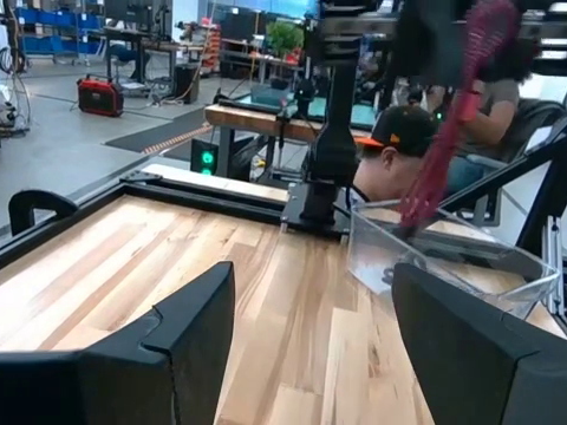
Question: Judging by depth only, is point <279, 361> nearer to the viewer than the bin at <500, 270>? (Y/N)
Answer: Y.

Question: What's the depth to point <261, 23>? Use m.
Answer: About 4.674m.

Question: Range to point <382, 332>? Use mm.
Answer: About 463mm.

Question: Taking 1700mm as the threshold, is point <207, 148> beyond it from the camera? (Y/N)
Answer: Y.

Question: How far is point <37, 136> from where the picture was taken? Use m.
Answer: About 3.726m.

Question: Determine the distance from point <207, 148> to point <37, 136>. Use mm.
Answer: About 2350mm.

